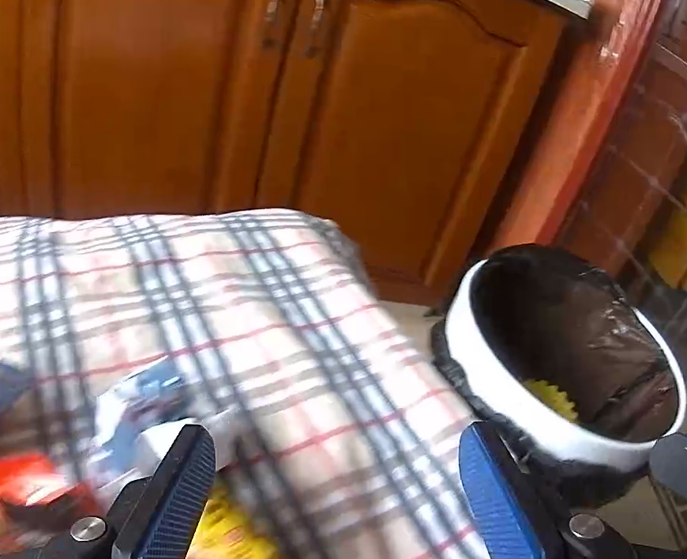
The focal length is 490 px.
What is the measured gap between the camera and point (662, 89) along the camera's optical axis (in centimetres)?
65.5

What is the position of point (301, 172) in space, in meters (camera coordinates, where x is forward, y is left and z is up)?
(0.889, 0.076, 0.193)

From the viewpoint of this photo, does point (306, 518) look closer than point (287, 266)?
Yes

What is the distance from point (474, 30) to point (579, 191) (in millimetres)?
319

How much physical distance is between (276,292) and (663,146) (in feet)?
2.204

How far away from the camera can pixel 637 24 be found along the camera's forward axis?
0.602 metres

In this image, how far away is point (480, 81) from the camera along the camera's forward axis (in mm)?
805

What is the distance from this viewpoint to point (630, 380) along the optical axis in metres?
0.363

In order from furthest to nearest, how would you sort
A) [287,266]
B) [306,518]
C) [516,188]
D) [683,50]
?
[516,188]
[683,50]
[287,266]
[306,518]

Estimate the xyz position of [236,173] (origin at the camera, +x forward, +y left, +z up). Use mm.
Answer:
(878, 192, 193)

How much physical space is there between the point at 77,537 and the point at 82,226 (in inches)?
13.24

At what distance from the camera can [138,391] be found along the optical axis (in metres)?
0.203

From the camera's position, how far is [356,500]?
0.216 meters

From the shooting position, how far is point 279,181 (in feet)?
2.937

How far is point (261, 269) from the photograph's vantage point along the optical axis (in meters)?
0.345

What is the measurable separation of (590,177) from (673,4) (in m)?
0.338

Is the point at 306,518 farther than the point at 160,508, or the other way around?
the point at 306,518

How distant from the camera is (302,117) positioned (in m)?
0.824

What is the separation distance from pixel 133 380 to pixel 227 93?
68.4 cm

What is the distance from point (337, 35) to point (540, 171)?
433mm

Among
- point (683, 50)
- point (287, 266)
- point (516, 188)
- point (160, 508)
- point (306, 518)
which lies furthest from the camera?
point (516, 188)

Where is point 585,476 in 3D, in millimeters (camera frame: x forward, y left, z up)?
(280, -159, -126)
